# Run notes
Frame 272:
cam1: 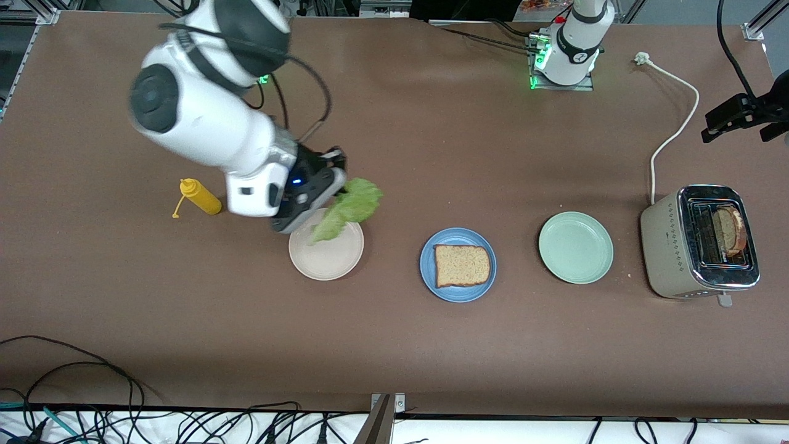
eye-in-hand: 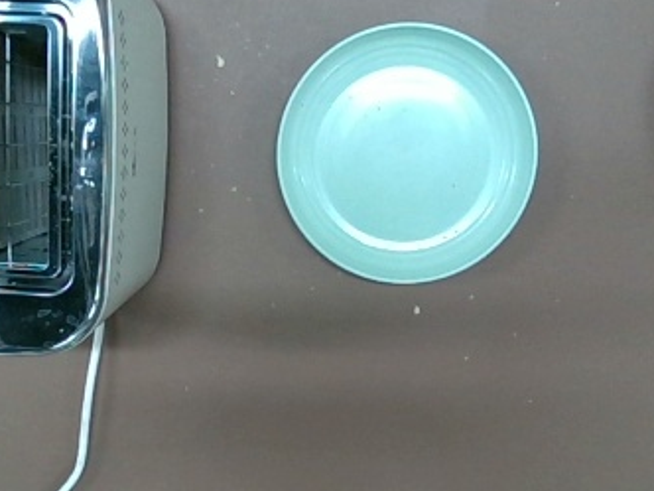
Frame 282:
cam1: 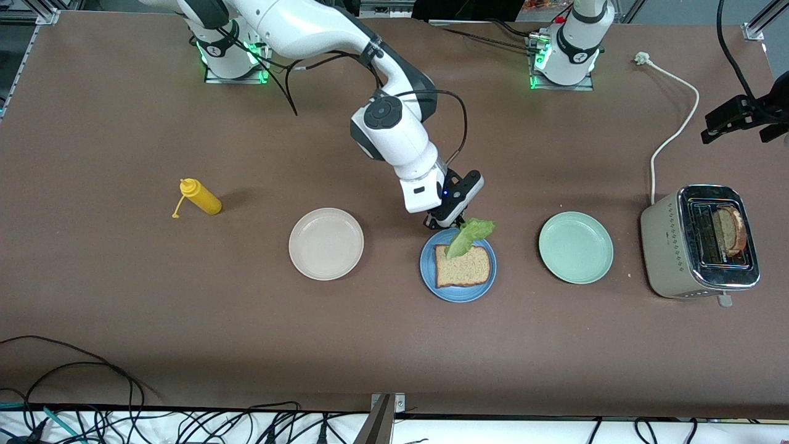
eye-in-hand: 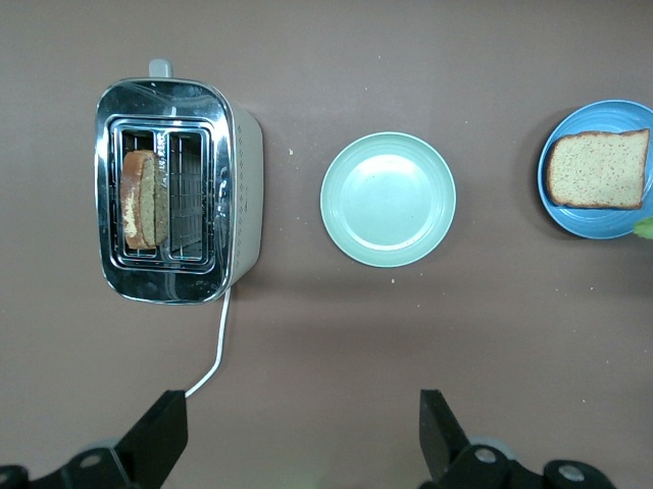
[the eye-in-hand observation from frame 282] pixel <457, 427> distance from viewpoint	0.122 meters
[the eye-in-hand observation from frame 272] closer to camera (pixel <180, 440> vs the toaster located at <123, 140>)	The toaster located at <123, 140>
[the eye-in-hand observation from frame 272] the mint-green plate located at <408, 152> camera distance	0.604 meters
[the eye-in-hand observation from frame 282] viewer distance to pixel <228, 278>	0.454 meters
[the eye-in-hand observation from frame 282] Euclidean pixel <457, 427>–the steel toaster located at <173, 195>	0.401 meters
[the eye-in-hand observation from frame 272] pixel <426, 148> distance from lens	0.603 meters
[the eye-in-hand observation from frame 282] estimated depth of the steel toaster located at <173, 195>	0.441 meters
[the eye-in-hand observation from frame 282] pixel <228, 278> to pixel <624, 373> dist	0.649 meters
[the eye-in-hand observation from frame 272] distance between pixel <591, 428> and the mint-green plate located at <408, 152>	0.280 meters
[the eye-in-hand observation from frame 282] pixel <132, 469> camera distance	0.110 meters
